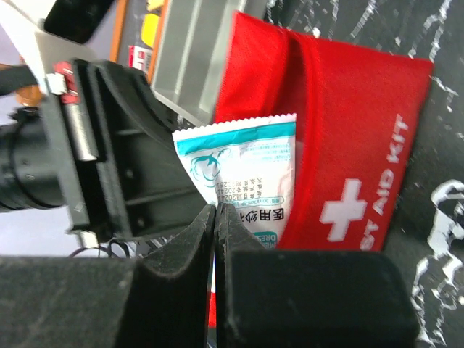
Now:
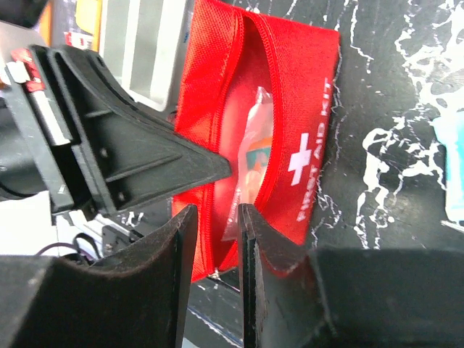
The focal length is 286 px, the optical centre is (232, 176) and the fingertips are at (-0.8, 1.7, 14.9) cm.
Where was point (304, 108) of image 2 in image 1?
[355, 149]
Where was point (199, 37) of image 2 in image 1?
[235, 60]
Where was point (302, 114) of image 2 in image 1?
[351, 156]
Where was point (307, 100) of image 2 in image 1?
[362, 140]
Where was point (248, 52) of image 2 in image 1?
[295, 78]
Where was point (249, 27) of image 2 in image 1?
[296, 50]
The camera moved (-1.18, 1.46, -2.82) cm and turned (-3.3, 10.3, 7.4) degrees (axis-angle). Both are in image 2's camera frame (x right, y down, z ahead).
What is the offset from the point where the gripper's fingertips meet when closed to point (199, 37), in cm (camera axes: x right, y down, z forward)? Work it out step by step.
Match in image 1: (235, 60)
Lens distortion: small
Corrected for the turn = (235, 60) rotated by (3.3, -10.3, -7.4) degrees = (166, 42)
Parallax in x = 166 - 199 = -33 px
Pixels from centre = 166 - 232 = -66 px
Depth = (focal length * move right - pixels from centre * move ahead) / parallax = (286 * (-1.18) - (-66) * (-2.82)) / (-33) = (-337.48 - 186.12) / (-33) = -523.6 / (-33) = 15.9 cm
Right of the camera = (x - centre x) * depth / focal length = (199 - 232) * 15.9 / 286 = -1.8 cm
Down from the camera = (y - centre y) * depth / focal length = (37 - 176) * 15.9 / 286 = -7.7 cm
From the fingertips = (right, down, depth) - fingertips = (-1.8, -7.7, 15.9) - (-0.8, 1.7, 14.9) = (-1.0, -9.4, 1.0) cm
Between the fingers? no
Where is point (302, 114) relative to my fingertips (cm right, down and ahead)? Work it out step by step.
Match in image 1: (351, 156)
Lens distortion: small
Corrected for the turn = (351, 156) rotated by (3.3, -10.3, -7.4) degrees = (291, 130)
Parallax in y = 130 - 114 = 16 px
Pixels from centre = 130 - 176 = -46 px
Depth = (focal length * move down - pixels from centre * move ahead) / parallax = (286 * 1.46 - (-46) * (-2.82)) / 16 = (417.56 - 129.72) / 16 = 287.84 / 16 = 18.0 cm
Right of the camera = (x - centre x) * depth / focal length = (302 - 232) * 18.0 / 286 = 4.4 cm
Down from the camera = (y - centre y) * depth / focal length = (114 - 176) * 18.0 / 286 = -3.9 cm
From the fingertips = (right, down, depth) - fingertips = (4.4, -3.9, 18.0) - (-0.8, 1.7, 14.9) = (5.2, -5.6, 3.1) cm
Between the fingers? no
